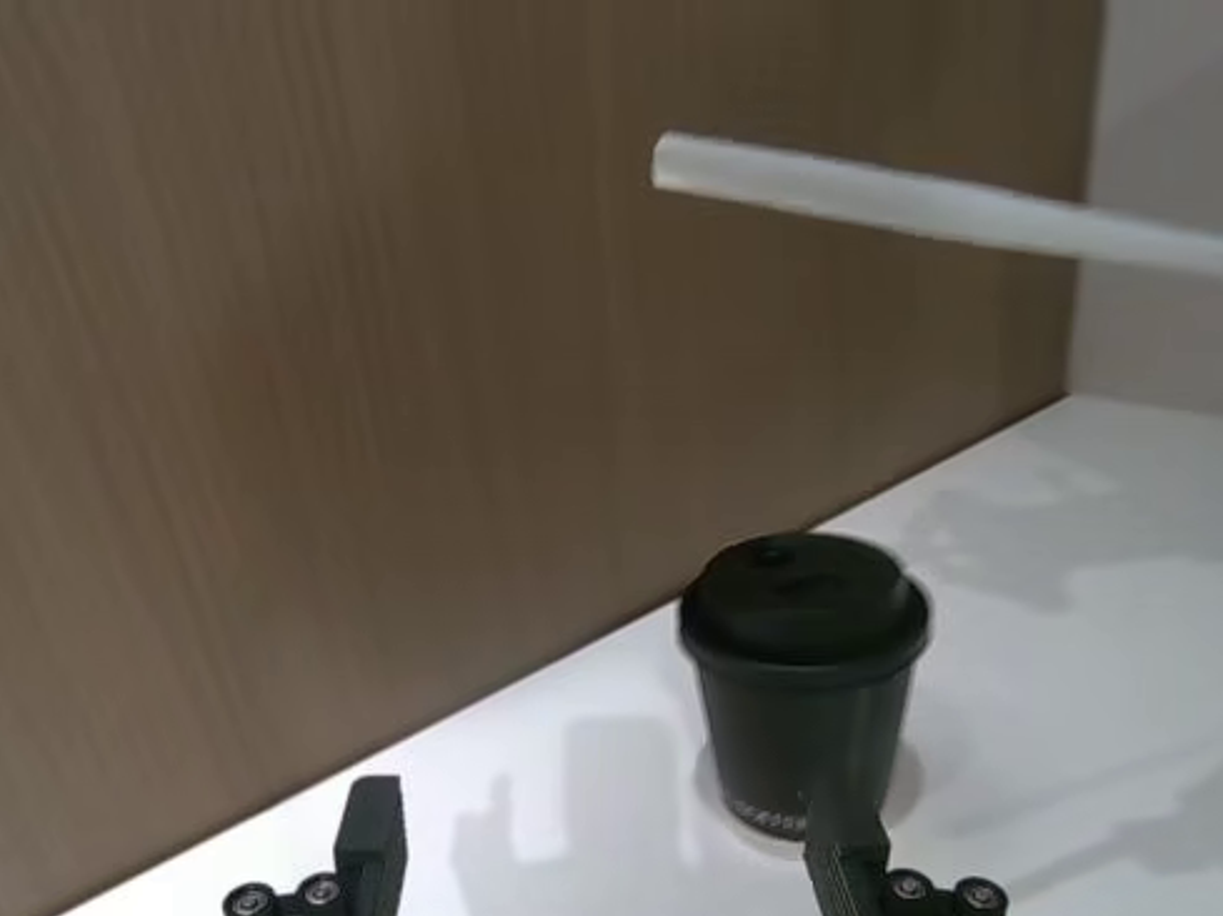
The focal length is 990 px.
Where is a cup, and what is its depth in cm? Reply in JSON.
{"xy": [804, 692], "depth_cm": 31.4}
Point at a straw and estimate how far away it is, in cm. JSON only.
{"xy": [949, 216], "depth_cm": 17.1}
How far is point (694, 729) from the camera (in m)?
0.432
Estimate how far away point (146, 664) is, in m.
0.386
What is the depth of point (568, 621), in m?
0.523
